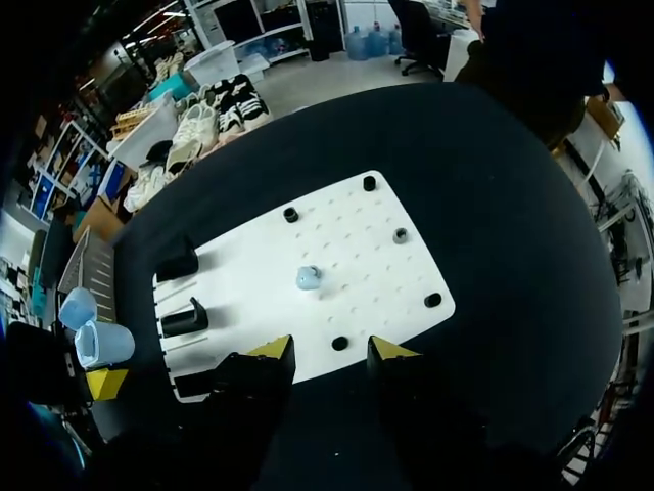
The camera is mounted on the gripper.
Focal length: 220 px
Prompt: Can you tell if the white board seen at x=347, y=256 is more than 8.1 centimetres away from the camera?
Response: Yes.

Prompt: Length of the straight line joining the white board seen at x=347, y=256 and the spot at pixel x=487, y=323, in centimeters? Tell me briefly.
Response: About 14.7 centimetres, straight-line.

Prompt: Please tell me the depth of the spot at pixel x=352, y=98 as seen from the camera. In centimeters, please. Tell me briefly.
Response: About 27.4 centimetres from the camera.

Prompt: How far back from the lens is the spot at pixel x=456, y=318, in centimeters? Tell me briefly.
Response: The spot at pixel x=456, y=318 sits about 16.0 centimetres away.

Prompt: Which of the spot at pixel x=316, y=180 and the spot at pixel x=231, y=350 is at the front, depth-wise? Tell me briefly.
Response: That's the spot at pixel x=231, y=350.

